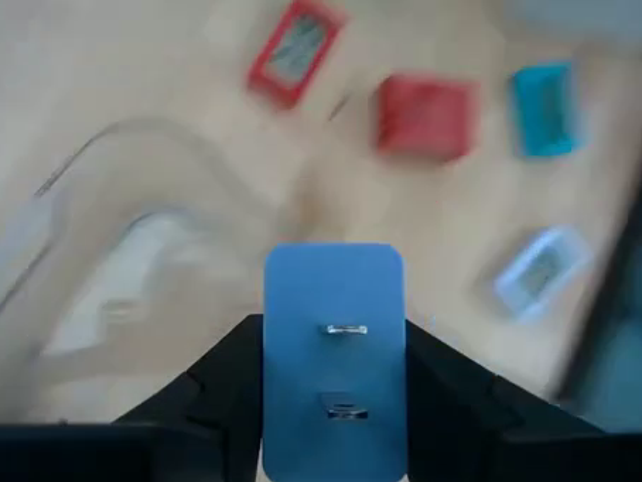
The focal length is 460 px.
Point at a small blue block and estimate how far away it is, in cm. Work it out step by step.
Pixel: (542, 82)
Edges: (539, 65), (551, 156)
Apparent span = √((551 - 539)² + (156 - 65)²) = 92 px
True span ≈ 6.5 cm
Distance from the camera = focal length · true span / apparent span = 460 · 6.5 / 92 = 32.5 cm
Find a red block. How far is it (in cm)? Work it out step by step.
Pixel: (426, 103)
Edges: (380, 115), (473, 118)
Apparent span = √((473 - 380)² + (118 - 115)²) = 93 px
True span ≈ 6.1 cm
Distance from the camera = focal length · true span / apparent span = 460 · 6.1 / 93 = 30.2 cm
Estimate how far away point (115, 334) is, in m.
0.259
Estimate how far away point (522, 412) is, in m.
0.062
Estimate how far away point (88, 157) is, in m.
0.260
